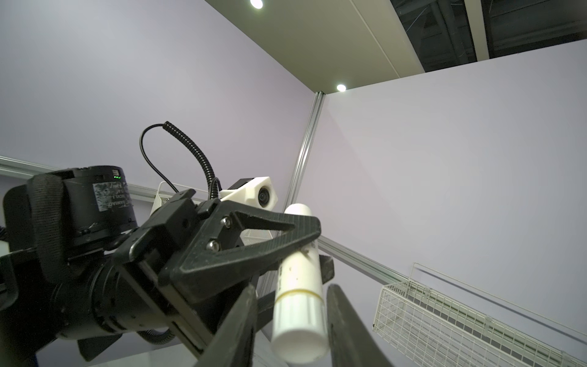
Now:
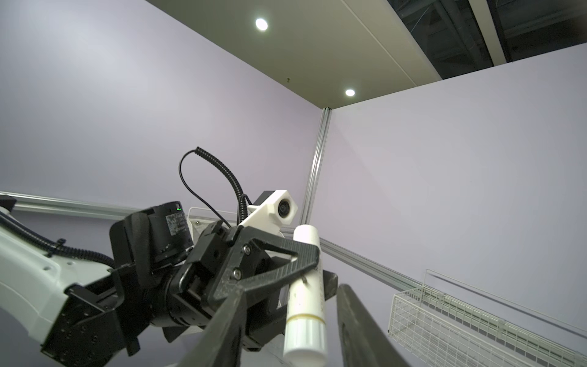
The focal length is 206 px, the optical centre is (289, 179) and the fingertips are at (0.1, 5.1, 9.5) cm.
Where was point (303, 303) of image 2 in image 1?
[301, 277]
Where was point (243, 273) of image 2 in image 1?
[221, 247]
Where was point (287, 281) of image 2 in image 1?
[282, 253]
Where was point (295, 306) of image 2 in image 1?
[291, 281]
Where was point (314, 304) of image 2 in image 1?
[314, 280]
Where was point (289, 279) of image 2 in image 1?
[285, 250]
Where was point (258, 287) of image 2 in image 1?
[245, 259]
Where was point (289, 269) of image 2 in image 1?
[285, 240]
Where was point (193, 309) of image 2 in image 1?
[142, 294]
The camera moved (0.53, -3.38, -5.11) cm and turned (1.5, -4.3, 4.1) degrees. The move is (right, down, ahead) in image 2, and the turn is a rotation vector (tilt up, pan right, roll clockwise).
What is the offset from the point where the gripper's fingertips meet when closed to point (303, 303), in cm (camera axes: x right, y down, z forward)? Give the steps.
Match in image 1: (301, 277)
Lens distortion: small
Without the rotation = (301, 277) rotated by (-1.5, 4.3, -4.1) degrees = (324, 283)
Parallax in x = 324 − 303 = 21 px
Pixels from centre = 324 − 289 = 35 px
Depth = (focal length × move right − pixels from centre × move ahead) ÷ parallax = (206 × 0.53 − 35 × (-5.11)) ÷ 21 = (109.18 − (-178.85)) ÷ 21 = 288.03 ÷ 21 = 13.7 cm
Right of the camera ≈ 0.9 cm
Down from the camera ≈ 7.7 cm
From the fingertips = (right, down, depth) − fingertips = (0.9, 7.7, 13.7) − (0.1, 5.1, 9.5) = (0.8, 2.6, 4.2) cm
Between the fingers? no
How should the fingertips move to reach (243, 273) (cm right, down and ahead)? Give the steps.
Match in image 1: (221, 247)
Lens distortion: small, but non-square pixels can throw off triangulation
Depth by eye ≈ 15.9 cm
Right of the camera ≈ -3.6 cm
Down from the camera ≈ 6.8 cm
From the fingertips = (right, down, depth) − fingertips = (-3.6, 6.8, 15.9) − (0.1, 5.1, 9.5) = (-3.7, 1.7, 6.4) cm
Between the fingers? no
